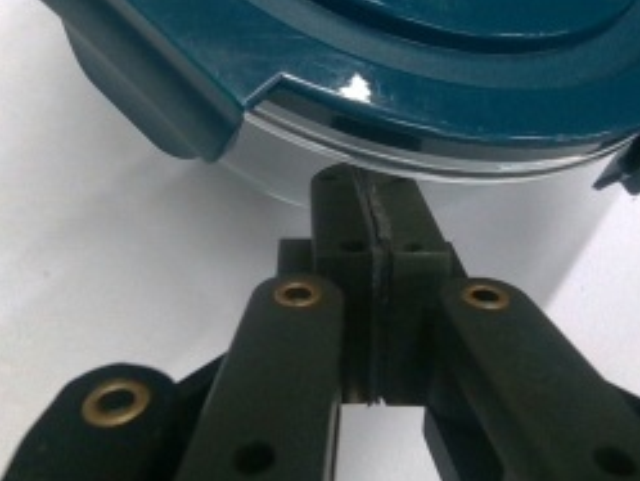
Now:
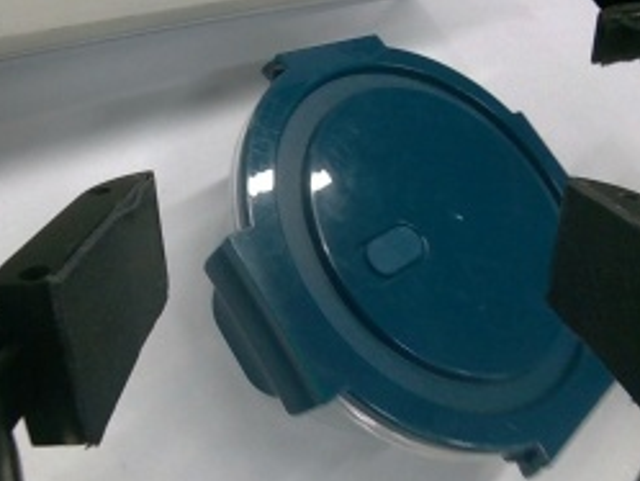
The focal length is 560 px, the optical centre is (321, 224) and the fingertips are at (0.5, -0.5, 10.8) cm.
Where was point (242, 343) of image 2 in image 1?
[112, 76]
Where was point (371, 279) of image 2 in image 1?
out of view
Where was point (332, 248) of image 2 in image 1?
out of view
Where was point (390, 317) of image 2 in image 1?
out of view
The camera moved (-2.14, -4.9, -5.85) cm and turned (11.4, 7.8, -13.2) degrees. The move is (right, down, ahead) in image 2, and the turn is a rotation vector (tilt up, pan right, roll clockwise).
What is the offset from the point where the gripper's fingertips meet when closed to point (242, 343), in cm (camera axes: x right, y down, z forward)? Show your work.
Match in image 1: (112, 76)
Lens distortion: small
Corrected for the turn = (112, 76) rotated by (-11.4, -7.8, 13.2) degrees = (60, 132)
Disparity in y = 132 - 343 = -211 px
Pixels from centre = 132 - 224 = -92 px
Depth = (focal length · move down - pixels from centre · move ahead) / disparity = (560 · (-4.9) - (-92) · (-5.85)) / (-211) = (-2744 - 538.2) / (-211) = -3282.2 / (-211) = 15.6 cm
Right of the camera = (x - centre x) · depth / focal length = (242 - 321) · 15.6 / 560 = -2.2 cm
Down from the camera = (y - centre y) · depth / focal length = (343 - 224) · 15.6 / 560 = 3.3 cm
Offset = (right, down, depth) - fingertips = (-2.2, 3.3, 15.6) - (0.5, -0.5, 10.8) = (-2.7, 3.8, 4.8) cm
Between the fingers? no
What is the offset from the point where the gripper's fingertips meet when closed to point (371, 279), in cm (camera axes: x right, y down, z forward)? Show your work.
Match in image 1: out of view, so can't triangulate
Estimated depth ≈ 15.9 cm
Right of the camera = (x - centre x) · depth / focal length = (371 - 321) · 15.9 / 560 = 1.4 cm
Down from the camera = (y - centre y) · depth / focal length = (279 - 224) · 15.9 / 560 = 1.6 cm
Offset = (right, down, depth) - fingertips = (1.4, 1.6, 15.9) - (0.5, -0.5, 10.8) = (0.9, 2.1, 5.1) cm
Between the fingers? no
